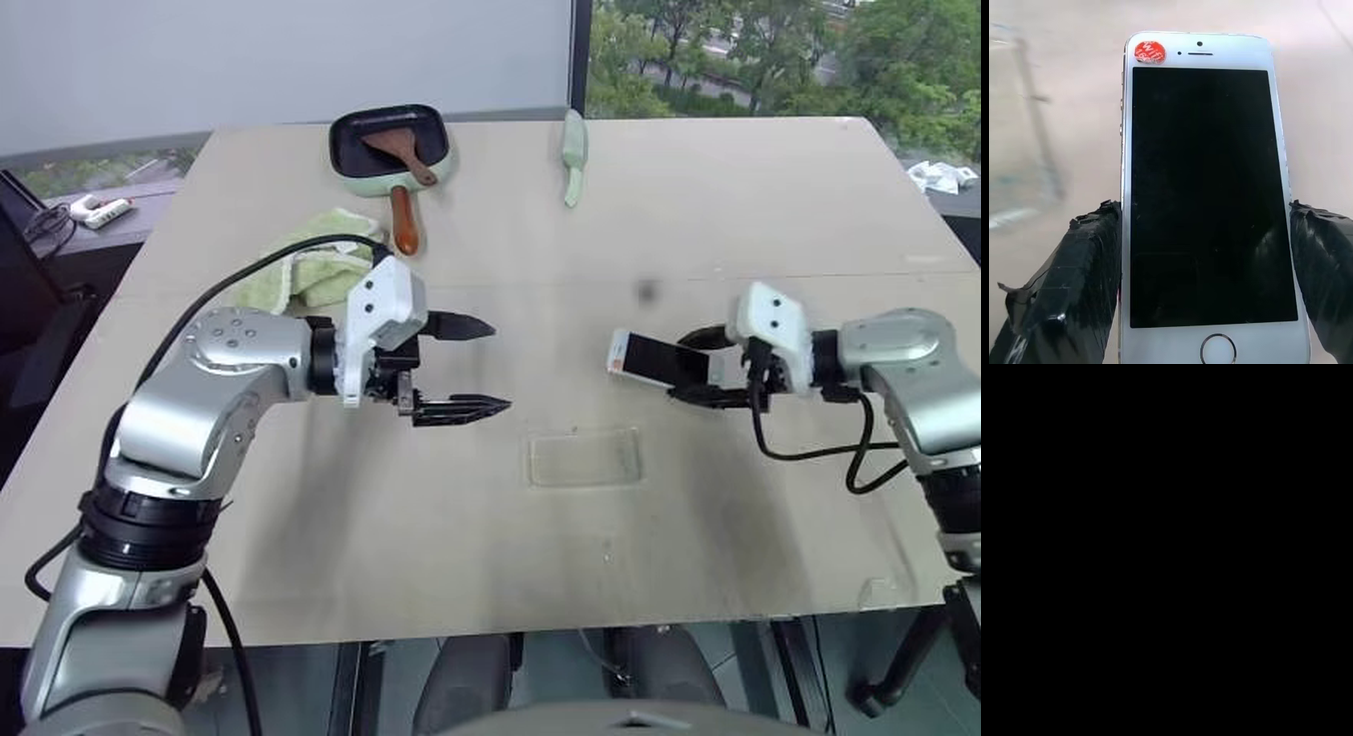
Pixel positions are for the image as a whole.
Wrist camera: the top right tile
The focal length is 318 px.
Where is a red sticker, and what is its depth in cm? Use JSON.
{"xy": [1150, 50], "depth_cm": 11.8}
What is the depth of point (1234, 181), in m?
0.105
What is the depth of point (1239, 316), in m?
0.092
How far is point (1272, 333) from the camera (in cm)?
9.2
